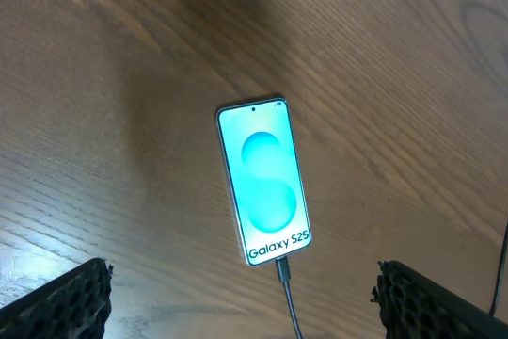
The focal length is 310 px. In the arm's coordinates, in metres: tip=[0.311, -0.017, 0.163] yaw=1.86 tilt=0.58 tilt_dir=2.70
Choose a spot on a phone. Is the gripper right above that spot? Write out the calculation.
Phone: pixel (254, 122)
Going straight down, the gripper lands at: (158, 203)
Error right in the image ≈ 0.081 m
Error up in the image ≈ 0.070 m
Image right, in the arm's axes = (cos(yaw), sin(yaw)) = (cos(1.86), sin(1.86)) = (-0.285, 0.958)
Image up, in the arm's axes = (-sin(yaw), cos(yaw)) = (-0.958, -0.285)
Move = error right × image right + error up × image up = 0.081 × (-0.285, 0.958) + 0.070 × (-0.958, -0.285) = (-0.090, 0.058) m
Target = tip + move = (0.311, -0.017) + (-0.090, 0.058) = (0.221, 0.041) m
Distance to move = √((-0.090)² + 0.058²) = 0.107 m
Lined up (within 0.02 m)? 0.107 ≥ 0.02, so no
